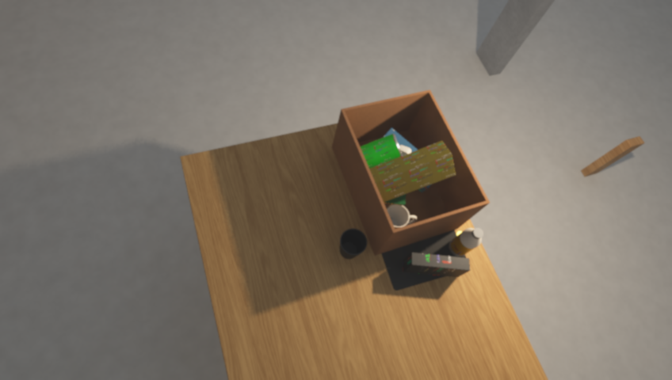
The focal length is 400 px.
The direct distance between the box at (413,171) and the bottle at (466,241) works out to 0.3 meters.
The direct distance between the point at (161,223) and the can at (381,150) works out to 1.2 meters.
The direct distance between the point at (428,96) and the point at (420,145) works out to 0.2 meters.
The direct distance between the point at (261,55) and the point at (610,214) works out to 2.2 meters.
